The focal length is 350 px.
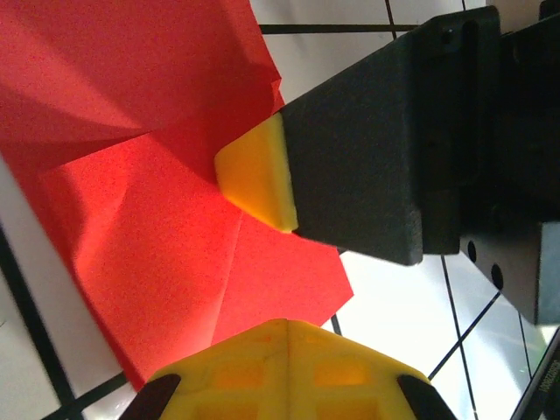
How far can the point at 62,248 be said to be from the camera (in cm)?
9.4

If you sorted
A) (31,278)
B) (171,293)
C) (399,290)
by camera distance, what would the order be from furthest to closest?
(399,290), (171,293), (31,278)

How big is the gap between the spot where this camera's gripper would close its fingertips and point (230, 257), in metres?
0.041

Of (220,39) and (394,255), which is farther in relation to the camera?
(220,39)

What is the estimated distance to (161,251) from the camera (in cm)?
11.1

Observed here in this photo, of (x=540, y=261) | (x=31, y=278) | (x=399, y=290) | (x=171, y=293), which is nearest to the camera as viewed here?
(x=540, y=261)

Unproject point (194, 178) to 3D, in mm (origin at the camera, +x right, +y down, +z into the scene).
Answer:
(-29, -11, 119)

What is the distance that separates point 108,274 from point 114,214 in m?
0.018

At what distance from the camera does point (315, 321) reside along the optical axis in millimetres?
150

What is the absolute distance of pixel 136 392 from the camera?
0.105m

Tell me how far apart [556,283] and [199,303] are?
0.097 metres

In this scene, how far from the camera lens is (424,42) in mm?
83

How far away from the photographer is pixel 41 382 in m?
0.091

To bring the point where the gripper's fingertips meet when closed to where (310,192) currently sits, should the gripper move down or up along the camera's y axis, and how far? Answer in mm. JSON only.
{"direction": "up", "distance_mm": 40}

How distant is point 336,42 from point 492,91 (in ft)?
0.326

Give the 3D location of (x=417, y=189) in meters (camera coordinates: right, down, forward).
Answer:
(0.036, -0.006, 0.090)

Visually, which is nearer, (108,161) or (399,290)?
(108,161)

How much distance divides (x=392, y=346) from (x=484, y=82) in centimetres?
14.3

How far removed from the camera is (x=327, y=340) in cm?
7.7

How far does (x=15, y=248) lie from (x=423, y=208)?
0.354ft

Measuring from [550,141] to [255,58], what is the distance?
0.105 meters

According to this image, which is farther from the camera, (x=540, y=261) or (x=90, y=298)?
(x=90, y=298)

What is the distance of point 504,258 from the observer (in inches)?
3.16

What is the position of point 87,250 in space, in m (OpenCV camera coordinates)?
(-0.055, 0.011, 0.098)

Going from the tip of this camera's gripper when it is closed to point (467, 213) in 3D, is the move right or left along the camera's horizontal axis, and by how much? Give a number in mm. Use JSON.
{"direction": "right", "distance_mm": 52}

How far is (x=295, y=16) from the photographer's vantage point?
150 mm

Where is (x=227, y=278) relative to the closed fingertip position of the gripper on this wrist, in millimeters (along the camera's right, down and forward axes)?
(-20, -10, 31)
